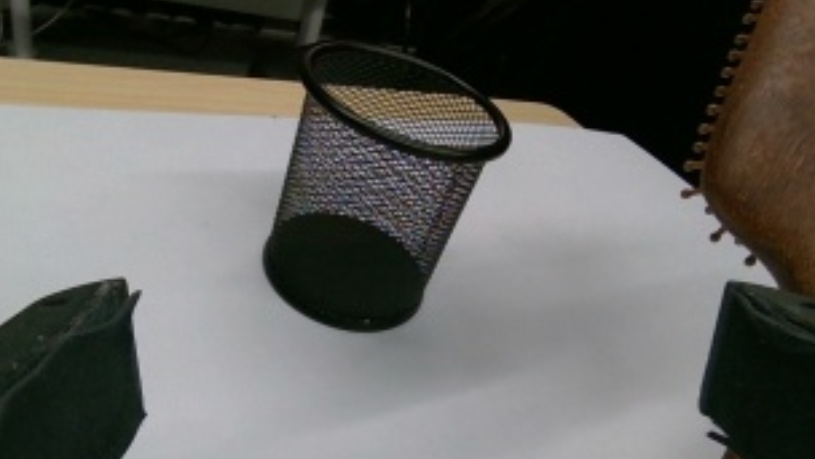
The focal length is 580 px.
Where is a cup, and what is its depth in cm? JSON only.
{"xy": [384, 224], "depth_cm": 23.2}
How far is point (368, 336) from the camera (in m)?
0.268
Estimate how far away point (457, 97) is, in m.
0.264
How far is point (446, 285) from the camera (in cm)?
31.6
